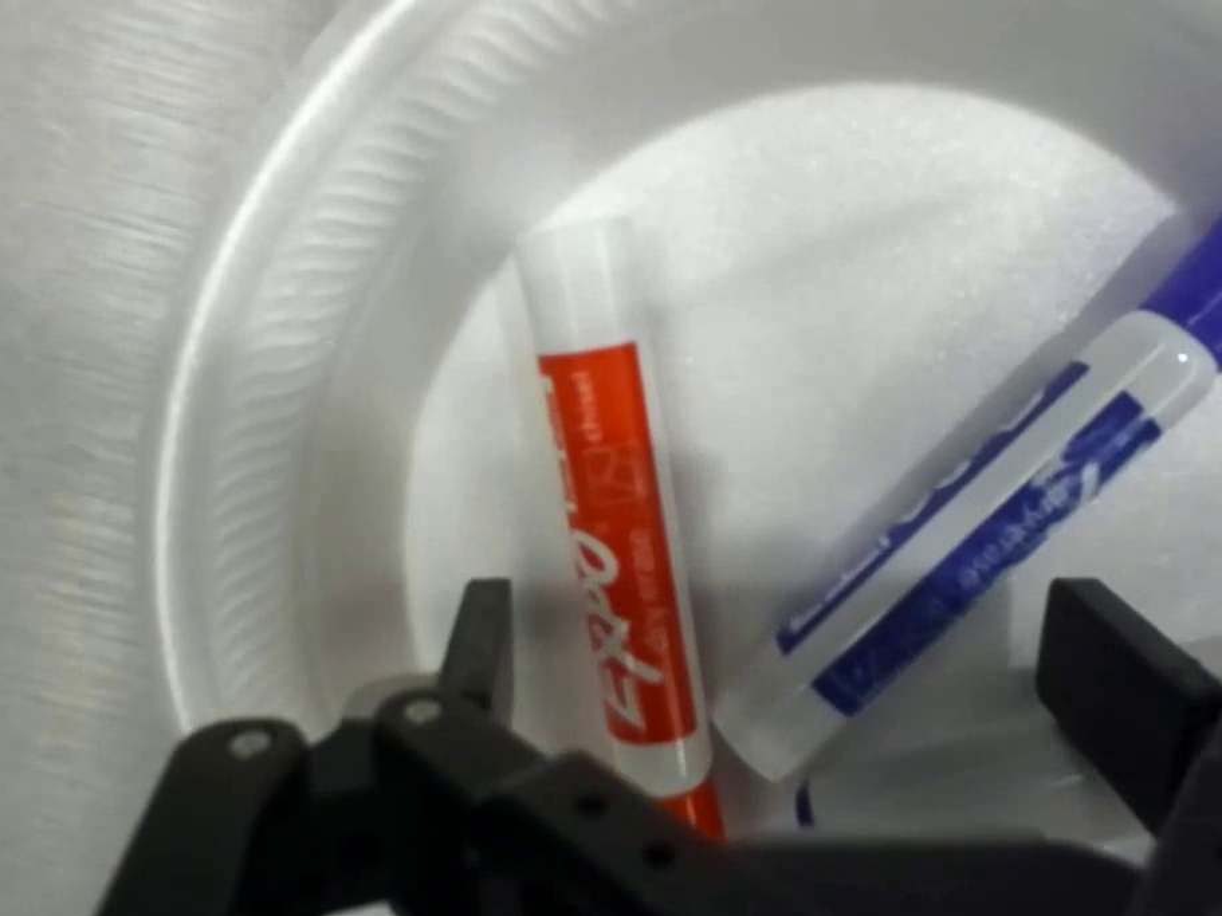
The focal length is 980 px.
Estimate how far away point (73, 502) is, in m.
0.171
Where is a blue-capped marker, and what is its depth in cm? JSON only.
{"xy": [1006, 510], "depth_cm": 14.8}
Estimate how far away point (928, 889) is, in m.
0.090
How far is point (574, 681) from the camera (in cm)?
17.8
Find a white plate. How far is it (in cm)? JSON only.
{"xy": [297, 377], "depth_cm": 15.5}
